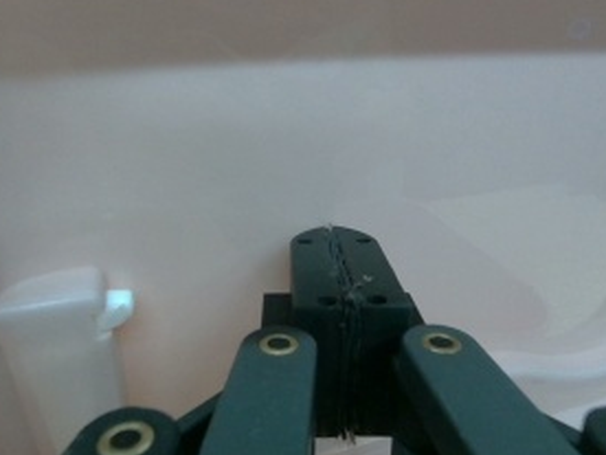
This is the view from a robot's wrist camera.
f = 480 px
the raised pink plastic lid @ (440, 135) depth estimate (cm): 13.0
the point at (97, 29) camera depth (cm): 9.0
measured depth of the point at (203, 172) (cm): 11.3
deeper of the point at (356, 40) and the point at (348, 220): point at (348, 220)
